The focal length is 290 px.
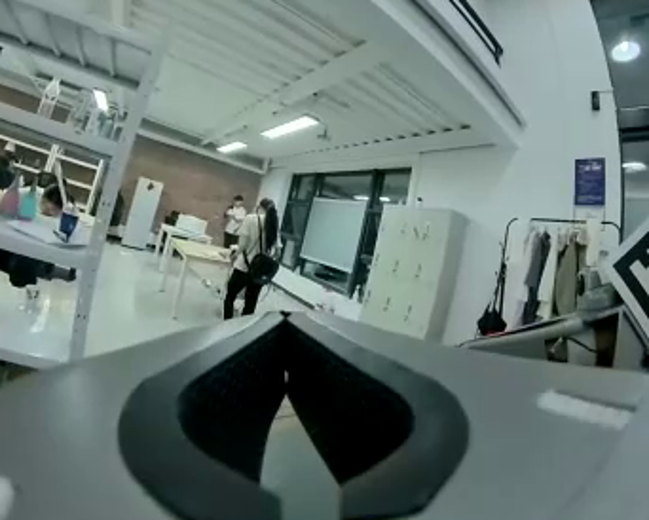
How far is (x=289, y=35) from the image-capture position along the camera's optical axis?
6.307ft

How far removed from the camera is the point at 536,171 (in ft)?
8.73

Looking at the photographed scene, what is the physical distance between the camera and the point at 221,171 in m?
5.36

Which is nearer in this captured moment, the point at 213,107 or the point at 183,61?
the point at 183,61

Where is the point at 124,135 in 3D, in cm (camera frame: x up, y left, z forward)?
(39.8, 69.6, 78.2)

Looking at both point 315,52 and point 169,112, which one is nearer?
point 315,52

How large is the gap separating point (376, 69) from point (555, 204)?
2247 mm

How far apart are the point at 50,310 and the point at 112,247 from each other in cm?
453.3

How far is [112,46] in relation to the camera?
0.75 metres

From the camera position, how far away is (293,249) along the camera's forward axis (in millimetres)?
5630

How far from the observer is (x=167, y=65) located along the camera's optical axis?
2590 mm

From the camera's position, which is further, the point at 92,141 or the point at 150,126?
the point at 150,126

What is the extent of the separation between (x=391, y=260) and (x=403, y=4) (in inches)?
104.69

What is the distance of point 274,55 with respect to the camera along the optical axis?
2273 mm

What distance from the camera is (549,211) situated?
2.57m

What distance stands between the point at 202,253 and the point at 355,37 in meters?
2.77

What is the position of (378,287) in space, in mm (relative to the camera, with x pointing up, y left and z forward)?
(-339, -648, 3560)

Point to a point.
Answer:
(283, 323)
